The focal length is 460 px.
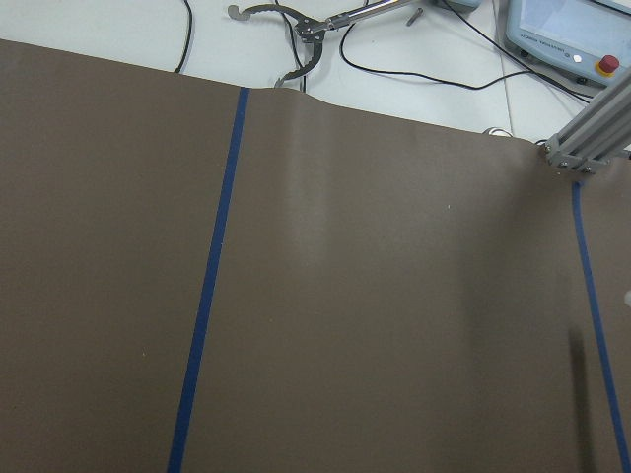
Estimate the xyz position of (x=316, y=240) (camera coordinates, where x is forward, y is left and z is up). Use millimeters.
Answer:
(450, -2, -2)

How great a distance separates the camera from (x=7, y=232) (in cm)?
39.5

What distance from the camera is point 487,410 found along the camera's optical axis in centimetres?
41.4

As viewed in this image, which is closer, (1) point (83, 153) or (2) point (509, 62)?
(1) point (83, 153)

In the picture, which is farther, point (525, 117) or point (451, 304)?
point (525, 117)

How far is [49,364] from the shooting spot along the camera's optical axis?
1.179 feet

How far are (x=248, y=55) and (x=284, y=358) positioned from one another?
0.470 m

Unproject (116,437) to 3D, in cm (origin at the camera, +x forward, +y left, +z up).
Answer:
(34.8, 15.1, -15.2)

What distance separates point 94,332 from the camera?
0.375 metres

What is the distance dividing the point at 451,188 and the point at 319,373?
0.253 m

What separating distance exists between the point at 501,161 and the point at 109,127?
1.420 ft

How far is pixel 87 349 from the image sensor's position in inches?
14.53

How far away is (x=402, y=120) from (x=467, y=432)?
0.337 metres

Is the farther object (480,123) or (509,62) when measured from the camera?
(509,62)

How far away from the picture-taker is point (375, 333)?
423mm

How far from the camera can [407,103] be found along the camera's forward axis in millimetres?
701

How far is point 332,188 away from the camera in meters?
0.479

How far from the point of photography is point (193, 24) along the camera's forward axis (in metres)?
0.678

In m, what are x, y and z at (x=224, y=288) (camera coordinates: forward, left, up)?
(0.412, 0.082, -0.045)

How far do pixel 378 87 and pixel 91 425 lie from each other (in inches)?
22.86

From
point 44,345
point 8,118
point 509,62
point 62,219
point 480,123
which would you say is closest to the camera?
point 44,345

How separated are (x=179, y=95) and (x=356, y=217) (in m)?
0.229

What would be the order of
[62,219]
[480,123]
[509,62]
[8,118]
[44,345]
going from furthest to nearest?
[509,62]
[480,123]
[8,118]
[62,219]
[44,345]
